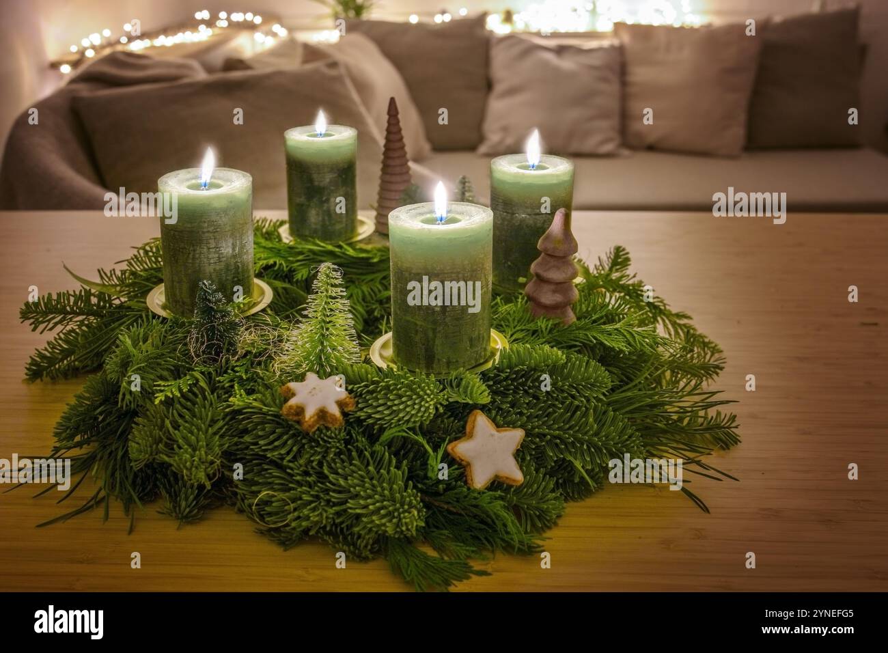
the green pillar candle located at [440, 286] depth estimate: 861 mm
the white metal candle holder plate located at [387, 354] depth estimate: 915 mm
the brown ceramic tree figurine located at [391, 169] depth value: 1122 mm
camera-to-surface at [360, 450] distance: 855 mm
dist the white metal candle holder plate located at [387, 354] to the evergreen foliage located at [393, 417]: 77 mm
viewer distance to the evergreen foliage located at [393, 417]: 849 mm
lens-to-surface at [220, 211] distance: 938 mm
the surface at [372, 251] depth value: 1090 mm
